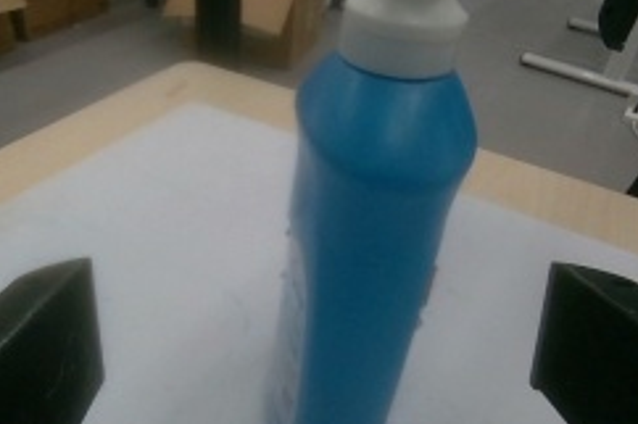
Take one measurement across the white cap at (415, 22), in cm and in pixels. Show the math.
True size ≈ 3.1 cm
Edge pixels: (346, 10), (463, 31)
Apparent size = sqrt((463 - 346)^2 + (31 - 10)^2) = 119 px
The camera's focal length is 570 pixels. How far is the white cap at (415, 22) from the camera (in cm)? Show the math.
Depth = focal length * true size / apparent size = 570 * 3.1 / 119 = 14.8 cm
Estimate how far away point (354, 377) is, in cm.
20.1
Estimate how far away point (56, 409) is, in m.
0.086
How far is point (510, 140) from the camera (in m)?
2.044
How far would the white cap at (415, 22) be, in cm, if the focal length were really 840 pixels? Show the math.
Depth = focal length * true size / apparent size = 840 * 3.1 / 119 = 21.9 cm
